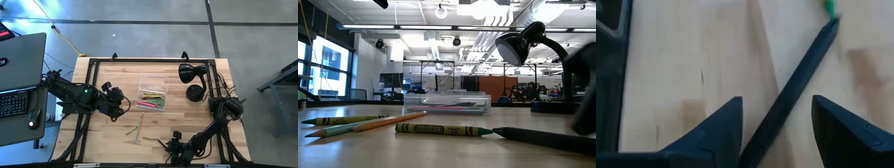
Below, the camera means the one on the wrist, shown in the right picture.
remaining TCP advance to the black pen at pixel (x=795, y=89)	19 millimeters
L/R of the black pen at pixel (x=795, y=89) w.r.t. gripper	right
